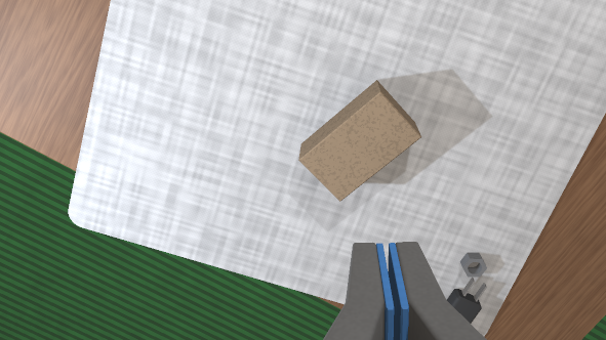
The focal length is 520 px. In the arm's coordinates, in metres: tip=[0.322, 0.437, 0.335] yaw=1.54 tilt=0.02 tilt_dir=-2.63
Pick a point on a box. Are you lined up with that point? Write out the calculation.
Box: at (358, 141)
Going straight down, the gripper lands at: (346, 27)
Offset right in the picture ≈ 0.008 m
Offset up in the picture ≈ -0.084 m
Picture right, in the arm's axes = (cos(yaw), sin(yaw)) = (cos(1.54), sin(1.54)) = (0.031, 1.000)
Picture up, in the arm's axes = (-sin(yaw), cos(yaw)) = (-1.000, 0.031)
Move = offset right × picture right + offset up × picture up = 0.008 × (0.031, 1.000) + (-0.084) × (-1.000, 0.031) = (0.084, 0.005) m
Target = tip + move = (0.322, 0.437) + (0.084, 0.005) = (0.406, 0.442) m
Distance to move = √(0.084² + 0.005²) = 0.084 m
Lined up (within 0.02 m)? 0.084 ≥ 0.02, so no
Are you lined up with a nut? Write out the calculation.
Nut: at (476, 269)
Going straight down, the gripper lands at: (346, 27)
Offset right in the picture ≈ 0.116 m
Offset up in the picture ≈ -0.224 m
Picture right, in the arm's axes = (cos(yaw), sin(yaw)) = (cos(1.54), sin(1.54)) = (0.031, 1.000)
Picture up, in the arm's axes = (-sin(yaw), cos(yaw)) = (-1.000, 0.031)
Move = offset right × picture right + offset up × picture up = 0.116 × (0.031, 1.000) + (-0.224) × (-1.000, 0.031) = (0.228, 0.109) m
Target = tip + move = (0.322, 0.437) + (0.228, 0.109) = (0.550, 0.546) m
Distance to move = √(0.228² + 0.109²) = 0.253 m
Lined up (within 0.02 m)? 0.253 ≥ 0.02, so no
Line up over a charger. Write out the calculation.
Charger: at (467, 301)
Going straight down, the gripper lands at: (346, 27)
Offset right in the picture ≈ 0.107 m
Offset up in the picture ≈ -0.250 m
Picture right, in the arm's axes = (cos(yaw), sin(yaw)) = (cos(1.54), sin(1.54)) = (0.031, 1.000)
Picture up, in the arm's axes = (-sin(yaw), cos(yaw)) = (-1.000, 0.031)
Move = offset right × picture right + offset up × picture up = 0.107 × (0.031, 1.000) + (-0.250) × (-1.000, 0.031) = (0.253, 0.099) m
Target = tip + move = (0.322, 0.437) + (0.253, 0.099) = (0.575, 0.536) m
Distance to move = √(0.253² + 0.099²) = 0.272 m
Lined up before moving (within 0.02 m)? 0.272 ≥ 0.02, so no
